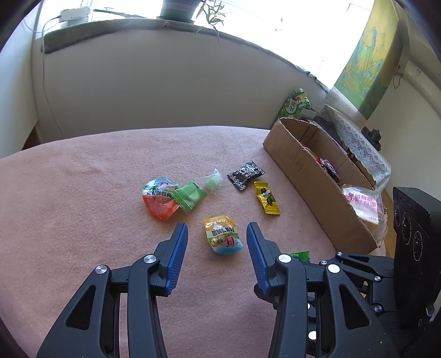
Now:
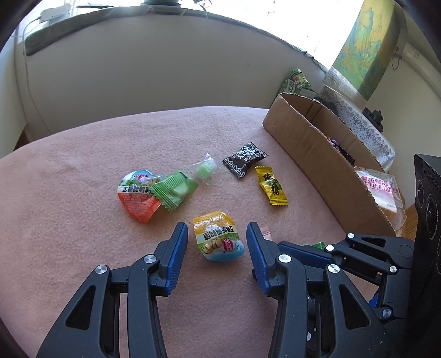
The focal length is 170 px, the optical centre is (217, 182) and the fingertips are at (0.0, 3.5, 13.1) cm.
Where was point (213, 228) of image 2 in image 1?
[219, 227]
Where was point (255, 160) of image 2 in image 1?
[254, 176]
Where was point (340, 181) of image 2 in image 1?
[327, 196]
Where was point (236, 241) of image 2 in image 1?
[236, 239]
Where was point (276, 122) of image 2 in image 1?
[274, 144]
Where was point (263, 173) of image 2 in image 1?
[260, 187]
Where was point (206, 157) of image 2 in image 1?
[215, 172]
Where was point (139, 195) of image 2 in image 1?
[161, 198]
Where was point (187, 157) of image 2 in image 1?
[198, 171]
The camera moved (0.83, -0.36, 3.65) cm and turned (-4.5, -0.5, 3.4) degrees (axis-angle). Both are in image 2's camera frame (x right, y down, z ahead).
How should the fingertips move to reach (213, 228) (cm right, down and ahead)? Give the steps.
In image 1: (219, 227)
Lens distortion: small
With the camera's turn undone = (219, 227) rotated by (4.5, 0.5, -3.4) degrees = (223, 213)
Parallax in y = 213 − 228 = -15 px
Pixels from centre = 213 − 182 = 31 px
Depth = (focal length × move down − pixels from centre × move ahead) / parallax = (170 × (-0.36) − 31 × 3.65) / (-15) = (-61.2 − 113.15) / (-15) = -174.35 / (-15) = 11.6 cm
Right of the camera = (x − centre x) × depth / focal length = (213 − 217) × 11.6 / 170 = -0.3 cm
Down from the camera = (y − centre y) × depth / focal length = (228 − 182) × 11.6 / 170 = 3.1 cm
From the fingertips = (right, down, depth) − fingertips = (-0.3, 3.1, 11.6) − (0.0, 3.5, 13.1) = (-0.3, -0.4, -1.5) cm
Is that point where the fingertips would close? yes
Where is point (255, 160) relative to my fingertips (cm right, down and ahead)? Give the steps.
In image 1: (254, 176)
Lens distortion: small
With the camera's turn undone = (254, 176) rotated by (4.5, 0.5, -3.4) degrees = (255, 160)
Parallax in x = 255 − 255 = 0 px, too small to triangulate
Depth ≈ 18.4 cm
Right of the camera = (x − centre x) × depth / focal length = (255 − 217) × 18.4 / 170 = 4.1 cm
Down from the camera = (y − centre y) × depth / focal length = (160 − 182) × 18.4 / 170 = -2.4 cm
From the fingertips = (right, down, depth) − fingertips = (4.1, -2.4, 18.4) − (0.0, 3.5, 13.1) = (4.1, -5.9, 5.3) cm
Is that point where the fingertips would close? no
